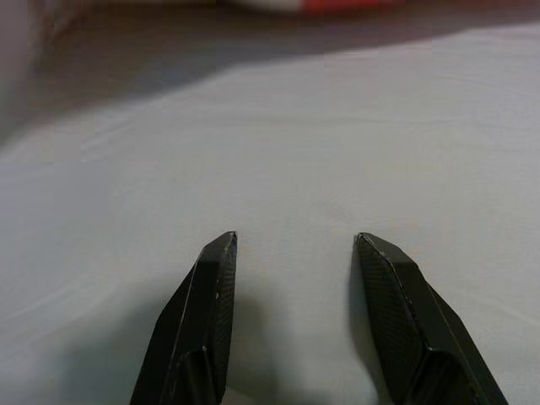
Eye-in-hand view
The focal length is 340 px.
how much further is the spot at pixel (289, 255) than the spot at pixel (439, 362) from the cam
Give it in centimeters.
approx. 4.5 cm
From the camera's point of view, which is nearer: the spot at pixel (391, 225) or the spot at pixel (276, 385)?
the spot at pixel (276, 385)
I need to know which of the spot at pixel (105, 297) and the spot at pixel (224, 316) is farther from the camera.
the spot at pixel (105, 297)
Let me know the depth of the spot at pixel (478, 284). Give it in centimeters.
approx. 10.2 cm
